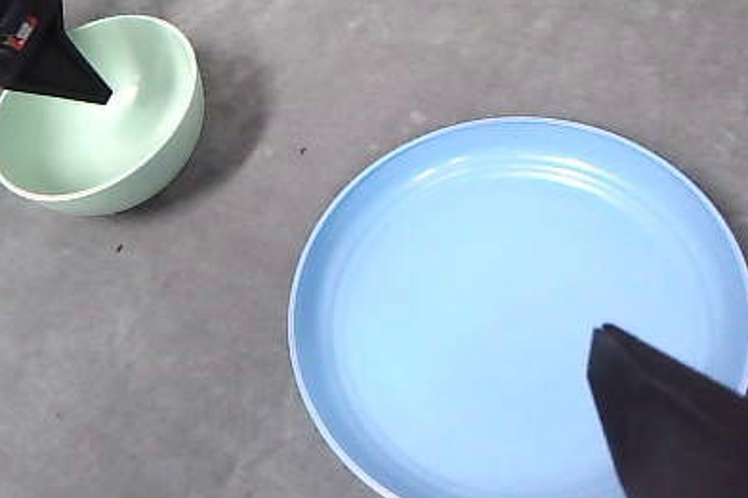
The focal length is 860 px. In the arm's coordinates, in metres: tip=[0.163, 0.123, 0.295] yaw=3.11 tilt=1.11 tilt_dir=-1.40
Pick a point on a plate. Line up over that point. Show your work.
Plate: pixel (458, 275)
Where the gripper would land: below the image
Offset right in the image ~ -0.004 m
Offset up in the image ~ 0.164 m
Image right, in the arm's axes = (cos(yaw), sin(yaw)) = (cos(3.11), sin(3.11)) = (-1.000, 0.032)
Image up, in the arm's axes = (-sin(yaw), cos(yaw)) = (-0.032, -1.000)
Move = offset right * image right + offset up * image up = -0.004 * (-1.000, 0.032) + 0.164 * (-0.032, -1.000) = (-0.001, -0.164) m
Target = tip + move = (0.163, 0.123) + (-0.001, -0.164) = (0.162, -0.041) m
Distance to move = sqrt((-0.001)**2 + (-0.164)**2) = 0.164 m
Lined up before the move (within 0.02 m)? 0.164 >= 0.02, so no
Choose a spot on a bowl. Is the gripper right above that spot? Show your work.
Bowl: pixel (69, 155)
Where the gripper would land: below the image
Offset right in the image ~ -0.230 m
Offset up in the image ~ 0.287 m
Image right, in the arm's axes = (cos(yaw), sin(yaw)) = (cos(3.11), sin(3.11)) = (-1.000, 0.032)
Image up, in the arm's axes = (-sin(yaw), cos(yaw)) = (-0.032, -1.000)
Move = offset right * image right + offset up * image up = -0.230 * (-1.000, 0.032) + 0.287 * (-0.032, -1.000) = (0.221, -0.294) m
Target = tip + move = (0.163, 0.123) + (0.221, -0.294) = (0.384, -0.171) m
Distance to move = sqrt(0.221**2 + (-0.294)**2) = 0.368 m
Lined up (within 0.02 m)? 0.368 >= 0.02, so no
